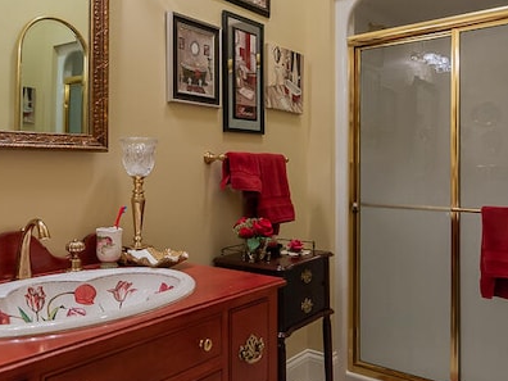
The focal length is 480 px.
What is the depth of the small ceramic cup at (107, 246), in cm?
148.4
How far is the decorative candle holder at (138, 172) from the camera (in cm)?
158.5
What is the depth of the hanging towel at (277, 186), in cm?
214.5
